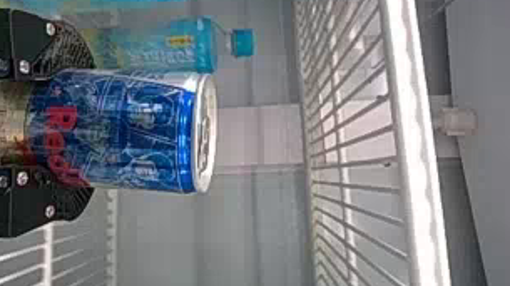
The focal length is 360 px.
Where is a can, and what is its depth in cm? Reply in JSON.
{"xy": [116, 127], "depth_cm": 13.6}
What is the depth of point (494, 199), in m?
0.412
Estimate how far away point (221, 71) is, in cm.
54.8
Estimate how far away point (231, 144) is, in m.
0.515
